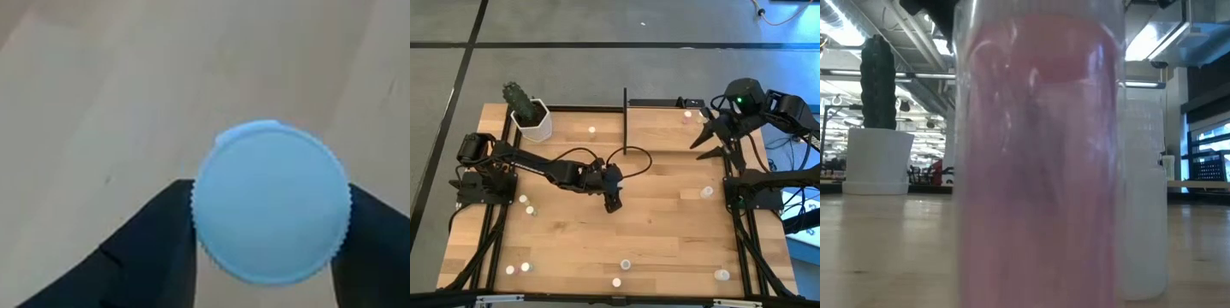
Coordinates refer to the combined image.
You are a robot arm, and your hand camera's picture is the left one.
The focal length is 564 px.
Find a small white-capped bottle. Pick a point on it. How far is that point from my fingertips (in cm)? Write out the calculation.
Where the fingertips would meet: pixel (269, 212), depth: about 11.0 cm
Small white-capped bottle: pixel (271, 202), depth: about 9.1 cm
Forward = object depth - fingertip depth = 9.1 - 11.0 = -1.9 cm
Right of the fingertips: about -0.1 cm
Down from the fingertips: about -0.5 cm
Total distance = sqrt(forward^2 + right^2 + down^2) = sqrt((-1.9)^2 + (-0.1)^2 + (-0.5)^2) = 2.0 cm
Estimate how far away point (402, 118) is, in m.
0.234
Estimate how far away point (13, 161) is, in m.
0.223
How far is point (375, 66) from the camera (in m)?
0.243
